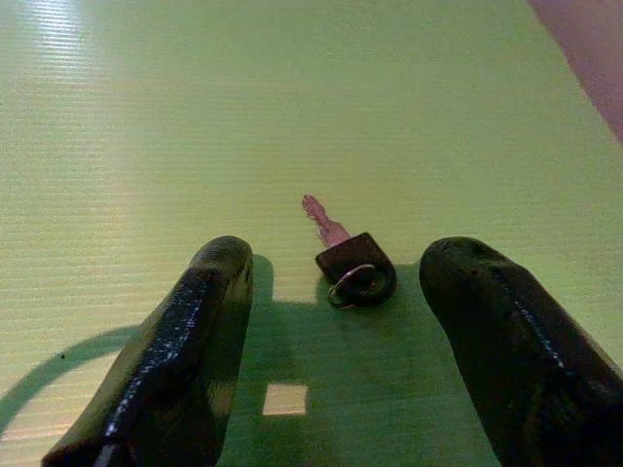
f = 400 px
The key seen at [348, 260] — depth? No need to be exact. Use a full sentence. The range from the camera to the key seen at [348, 260] is 11cm.
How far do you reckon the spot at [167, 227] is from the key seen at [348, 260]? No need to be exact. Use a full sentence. In the real scene, the spot at [167, 227] and the key seen at [348, 260] are separated by 6cm, point to point.
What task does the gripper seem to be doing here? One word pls Grasping
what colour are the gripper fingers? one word Black
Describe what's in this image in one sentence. Two dark gripper fingers are positioned on either side of a small key with a black head and a metal ring, lying on a ridged green surface.
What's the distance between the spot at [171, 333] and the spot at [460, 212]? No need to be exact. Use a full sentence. As the crow flies, the spot at [171, 333] to the spot at [460, 212] is 11cm.
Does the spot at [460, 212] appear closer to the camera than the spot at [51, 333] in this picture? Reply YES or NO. NO.
